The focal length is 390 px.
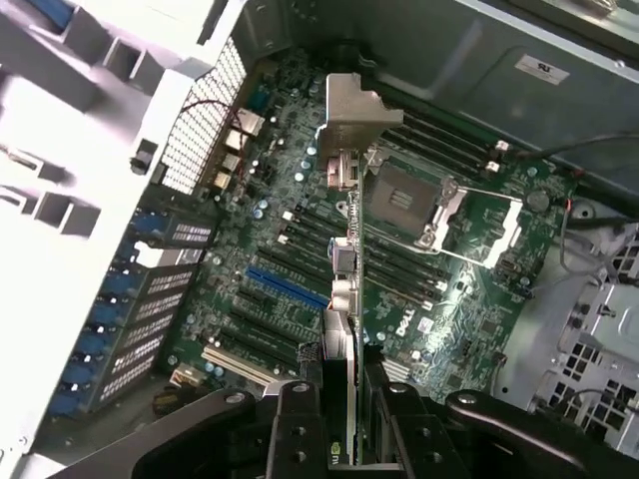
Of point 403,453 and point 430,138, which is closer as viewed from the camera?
point 403,453

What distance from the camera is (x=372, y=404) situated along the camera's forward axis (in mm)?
113

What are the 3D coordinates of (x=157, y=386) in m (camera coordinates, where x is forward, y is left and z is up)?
(0.333, 0.138, -0.122)

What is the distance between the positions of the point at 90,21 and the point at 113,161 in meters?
0.123

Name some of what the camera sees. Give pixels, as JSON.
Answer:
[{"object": "gpu", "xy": [344, 270]}]

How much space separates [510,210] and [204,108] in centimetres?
24.4

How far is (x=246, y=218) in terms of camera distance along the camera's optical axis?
1.171 feet

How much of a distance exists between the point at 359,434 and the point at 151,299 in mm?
199

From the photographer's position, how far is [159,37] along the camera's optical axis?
379 millimetres

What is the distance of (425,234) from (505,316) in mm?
105

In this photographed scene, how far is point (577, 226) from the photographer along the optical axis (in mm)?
367

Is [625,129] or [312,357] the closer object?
[312,357]

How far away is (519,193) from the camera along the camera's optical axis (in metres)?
0.355

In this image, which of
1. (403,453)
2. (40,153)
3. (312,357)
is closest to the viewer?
(403,453)

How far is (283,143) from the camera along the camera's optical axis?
13.75 inches

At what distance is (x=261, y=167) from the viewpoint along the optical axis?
0.355 metres

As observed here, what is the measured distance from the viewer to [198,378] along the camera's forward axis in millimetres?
339

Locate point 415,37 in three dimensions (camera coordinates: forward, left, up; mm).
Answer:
(280, -70, 149)
